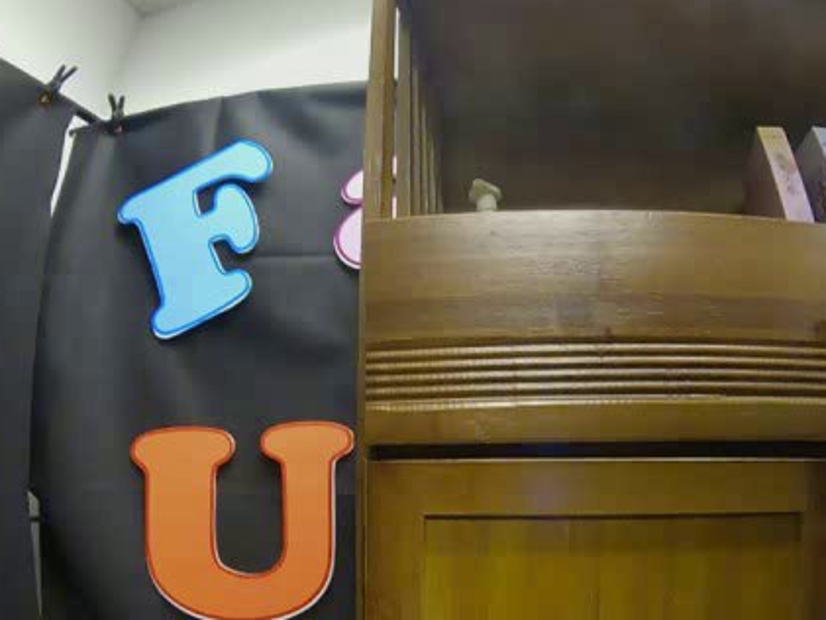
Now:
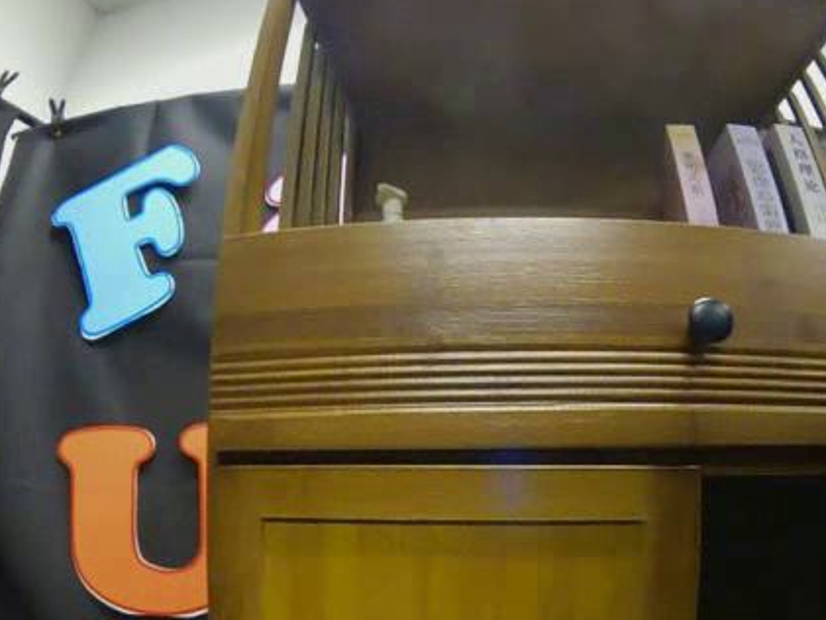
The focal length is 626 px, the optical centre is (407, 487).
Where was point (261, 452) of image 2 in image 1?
[425, 445]
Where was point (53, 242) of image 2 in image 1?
[120, 238]
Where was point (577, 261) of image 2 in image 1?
[720, 256]
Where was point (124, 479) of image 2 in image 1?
[202, 482]
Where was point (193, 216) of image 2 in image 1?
[268, 213]
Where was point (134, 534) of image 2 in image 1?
[212, 538]
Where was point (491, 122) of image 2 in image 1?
[574, 120]
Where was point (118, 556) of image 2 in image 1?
[196, 561]
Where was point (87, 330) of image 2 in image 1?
[159, 329]
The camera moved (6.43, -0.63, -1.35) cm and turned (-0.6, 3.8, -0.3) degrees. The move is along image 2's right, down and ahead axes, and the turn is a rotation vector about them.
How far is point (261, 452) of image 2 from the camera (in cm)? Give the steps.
Same point in image 1: (425, 445)
Lens distortion: small
With the camera's turn undone = (425, 445) rotated by (0.6, -3.8, 0.3) degrees = (384, 438)
Shift in x = 384 - 261 = 123 px
Pixels from centre = 384 - 407 = -23 px
Depth = (focal length * move right - pixels from centre * move ahead) / shift = (626 * 6.43 - (-23) * (-1.35)) / 123 = (4025.18 - 31.05) / 123 = 3994.13 / 123 = 32.5 cm
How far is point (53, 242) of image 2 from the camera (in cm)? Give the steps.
Same point in image 1: (120, 238)
Lens distortion: too large to triangulate
Depth by eye: about 80.9 cm
